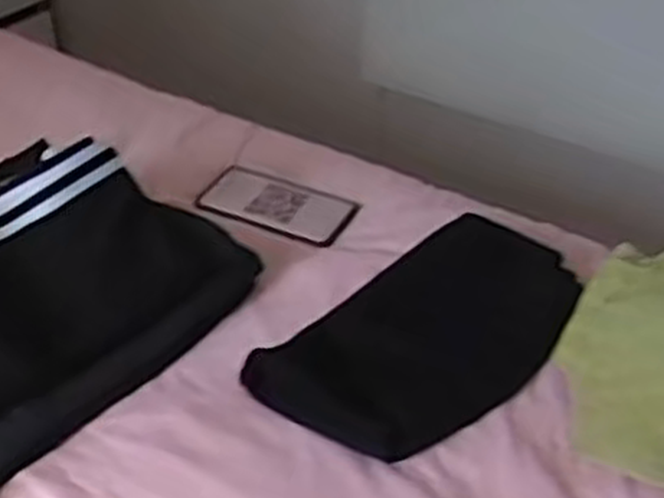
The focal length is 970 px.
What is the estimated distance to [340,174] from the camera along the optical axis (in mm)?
1076

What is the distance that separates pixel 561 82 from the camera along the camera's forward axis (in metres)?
1.640

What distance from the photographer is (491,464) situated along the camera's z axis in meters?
0.750

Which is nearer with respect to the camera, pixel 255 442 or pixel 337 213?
pixel 255 442

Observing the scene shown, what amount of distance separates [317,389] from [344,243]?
8.28 inches

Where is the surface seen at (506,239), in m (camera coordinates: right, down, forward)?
(0.165, -0.009, 0.912)

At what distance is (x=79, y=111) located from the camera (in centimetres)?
114.1

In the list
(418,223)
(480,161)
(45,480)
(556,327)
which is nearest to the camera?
(45,480)

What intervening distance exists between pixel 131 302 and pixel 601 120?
3.491 feet

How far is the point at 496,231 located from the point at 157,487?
39.5 cm

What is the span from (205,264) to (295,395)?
15.6 centimetres

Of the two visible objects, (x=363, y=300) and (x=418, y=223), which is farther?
(x=418, y=223)

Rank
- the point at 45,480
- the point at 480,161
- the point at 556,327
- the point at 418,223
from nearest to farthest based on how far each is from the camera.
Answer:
the point at 45,480 → the point at 556,327 → the point at 418,223 → the point at 480,161

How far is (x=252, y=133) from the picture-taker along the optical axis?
3.710 feet

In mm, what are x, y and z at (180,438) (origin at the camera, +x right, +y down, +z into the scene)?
(-119, 149, 773)

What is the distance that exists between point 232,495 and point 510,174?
950 millimetres

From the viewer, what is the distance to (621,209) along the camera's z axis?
5.006ft

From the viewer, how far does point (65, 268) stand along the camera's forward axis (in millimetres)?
825

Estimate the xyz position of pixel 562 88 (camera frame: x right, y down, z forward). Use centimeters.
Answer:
(39.6, -27.7, 164.9)

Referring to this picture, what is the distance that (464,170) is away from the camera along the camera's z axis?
5.277ft

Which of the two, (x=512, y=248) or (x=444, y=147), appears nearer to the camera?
(x=512, y=248)

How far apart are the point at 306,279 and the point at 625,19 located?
0.796 m

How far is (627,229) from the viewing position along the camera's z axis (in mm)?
1547
